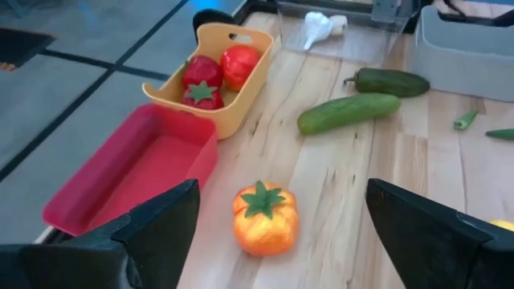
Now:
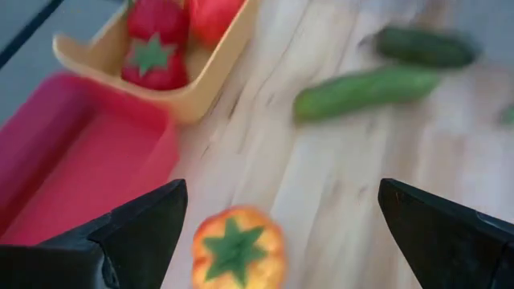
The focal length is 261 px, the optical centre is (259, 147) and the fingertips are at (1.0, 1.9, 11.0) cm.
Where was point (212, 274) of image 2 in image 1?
[248, 214]
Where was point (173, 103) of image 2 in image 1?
[216, 119]
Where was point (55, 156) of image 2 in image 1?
[131, 162]
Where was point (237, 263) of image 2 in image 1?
[265, 207]
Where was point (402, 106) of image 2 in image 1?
[378, 120]
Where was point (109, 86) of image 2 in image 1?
[175, 108]
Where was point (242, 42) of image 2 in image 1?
[259, 85]
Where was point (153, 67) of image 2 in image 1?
[203, 99]
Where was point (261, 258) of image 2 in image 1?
[281, 206]
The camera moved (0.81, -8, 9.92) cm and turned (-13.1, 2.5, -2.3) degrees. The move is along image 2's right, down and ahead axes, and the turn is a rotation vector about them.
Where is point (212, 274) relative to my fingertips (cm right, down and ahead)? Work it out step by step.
Match in image 1: (248, 214)
Lens distortion: small
With the camera's turn undone = (248, 214) rotated by (13.1, -2.5, 2.3) degrees = (236, 152)
Parallax in y = 152 - 274 = -122 px
Pixels from centre = 152 - 147 = 5 px
Depth = (focal length × move down - pixels from centre × move ahead) / parallax = (261 × (-8) - 5 × 9.92) / (-122) = (-2088 - 49.6) / (-122) = -2137.6 / (-122) = 17.5 cm
Right of the camera = (x - centre x) × depth / focal length = (212 - 259) × 17.5 / 261 = -3.2 cm
Down from the camera = (y - centre y) × depth / focal length = (274 - 147) × 17.5 / 261 = 8.5 cm
Offset = (right, down, depth) - fingertips = (-3.2, 8.5, 17.5) - (1.0, 1.9, 11.0) = (-4.2, 6.6, 6.5) cm
If I closed now, would that point be between the fingertips? no
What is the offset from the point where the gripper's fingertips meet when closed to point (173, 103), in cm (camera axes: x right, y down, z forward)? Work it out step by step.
Match in image 1: (216, 119)
Lens distortion: small
With the camera's turn undone = (216, 119) rotated by (13.1, -2.5, 2.3) degrees = (204, 53)
Parallax in y = 53 - 103 = -50 px
Pixels from centre = 53 - 147 = -94 px
Depth = (focal length × move down - pixels from centre × move ahead) / parallax = (261 × (-8) - (-94) × 9.92) / (-50) = (-2088 - (-932.48)) / (-50) = -1155.52 / (-50) = 23.1 cm
Right of the camera = (x - centre x) × depth / focal length = (173 - 259) × 23.1 / 261 = -7.6 cm
Down from the camera = (y - centre y) × depth / focal length = (103 - 147) × 23.1 / 261 = -3.9 cm
Offset = (right, down, depth) - fingertips = (-7.6, -3.9, 23.1) - (1.0, 1.9, 11.0) = (-8.6, -5.8, 12.1) cm
If I closed now, would that point be between the fingertips? no
